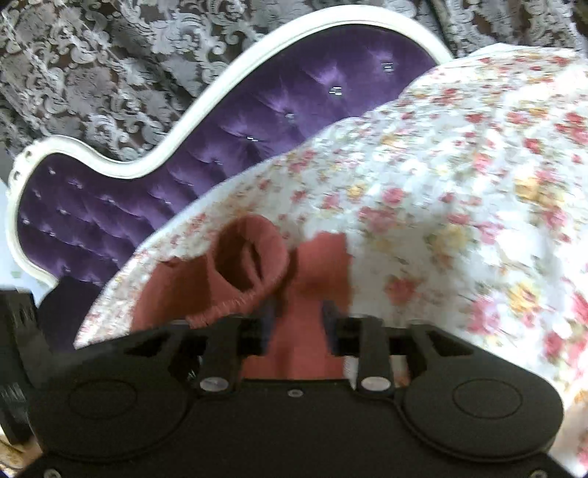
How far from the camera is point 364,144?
0.371 m

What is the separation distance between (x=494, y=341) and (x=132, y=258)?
2.775ft

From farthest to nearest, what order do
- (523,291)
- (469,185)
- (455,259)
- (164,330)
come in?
(469,185), (455,259), (523,291), (164,330)

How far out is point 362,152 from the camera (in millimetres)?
359

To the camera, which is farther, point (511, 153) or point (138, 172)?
point (138, 172)

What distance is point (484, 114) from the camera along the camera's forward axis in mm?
254

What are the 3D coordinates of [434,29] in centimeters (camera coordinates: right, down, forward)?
(27.2, -41.5, 37.1)

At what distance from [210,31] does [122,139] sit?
401mm

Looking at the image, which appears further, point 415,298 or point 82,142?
point 82,142

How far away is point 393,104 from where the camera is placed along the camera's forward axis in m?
0.407

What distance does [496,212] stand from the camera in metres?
0.183

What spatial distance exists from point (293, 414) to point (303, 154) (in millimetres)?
456

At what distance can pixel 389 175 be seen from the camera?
0.958 feet

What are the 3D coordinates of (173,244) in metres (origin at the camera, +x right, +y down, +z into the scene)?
(-0.267, 0.008, 0.558)

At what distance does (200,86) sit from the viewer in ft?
1.672

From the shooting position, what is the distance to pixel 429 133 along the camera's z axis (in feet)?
0.973

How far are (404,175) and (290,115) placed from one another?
292mm
